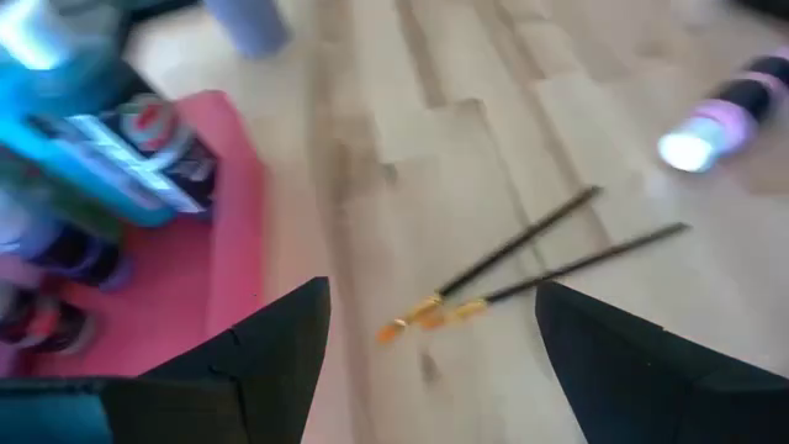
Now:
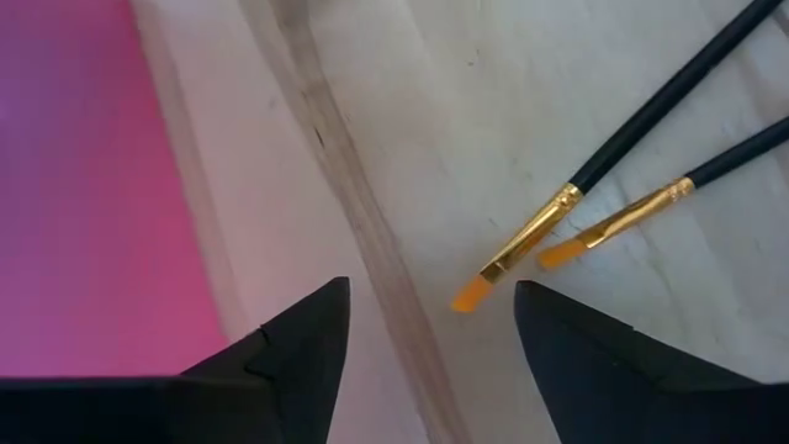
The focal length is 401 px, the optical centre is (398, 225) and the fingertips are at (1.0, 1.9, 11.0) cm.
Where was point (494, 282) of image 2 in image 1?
[401, 330]
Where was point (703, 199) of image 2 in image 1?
[495, 311]
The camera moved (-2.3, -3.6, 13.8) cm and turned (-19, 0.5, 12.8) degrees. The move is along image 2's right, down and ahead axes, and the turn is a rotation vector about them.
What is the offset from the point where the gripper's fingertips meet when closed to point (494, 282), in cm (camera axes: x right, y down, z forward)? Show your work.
Match in image 1: (401, 330)
Lens distortion: small
Corrected for the turn = (401, 330) rotated by (19, -0.5, -12.8) degrees = (405, 193)
Disparity in x = 405 - 494 = -89 px
Pixels from centre = 405 - 398 = 7 px
Depth = (focal length * move right - pixels from centre * move ahead) / disparity = (401 * (-2.3) - 7 * 13.8) / (-89) = (-922.3 - 96.6) / (-89) = -1018.9 / (-89) = 11.4 cm
Right of the camera = (x - centre x) * depth / focal length = (494 - 398) * 11.4 / 401 = 2.7 cm
Down from the camera = (y - centre y) * depth / focal length = (282 - 225) * 11.4 / 401 = 1.6 cm
Offset = (right, down, depth) - fingertips = (2.7, 1.6, 11.4) - (1.0, 1.9, 11.0) = (1.7, -0.3, 0.4) cm
Would the fingertips close on that exact spot? maybe
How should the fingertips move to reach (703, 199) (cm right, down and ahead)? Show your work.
Match in image 1: (495, 311)
Lens distortion: small
Corrected for the turn = (495, 311) rotated by (19, -0.5, -12.8) degrees = (492, 154)
Disparity in x = 492 - 703 = -211 px
Pixels from centre = 492 - 398 = 94 px
Depth = (focal length * move right - pixels from centre * move ahead) / disparity = (401 * (-2.3) - 94 * 13.8) / (-211) = (-922.3 - 1297.2) / (-211) = -2219.5 / (-211) = 10.5 cm
Right of the camera = (x - centre x) * depth / focal length = (703 - 398) * 10.5 / 401 = 8.0 cm
Down from the camera = (y - centre y) * depth / focal length = (199 - 225) * 10.5 / 401 = -0.7 cm
Offset = (right, down, depth) - fingertips = (8.0, -0.7, 10.5) - (1.0, 1.9, 11.0) = (7.0, -2.6, -0.5) cm
Would the fingertips close on that exact spot? no
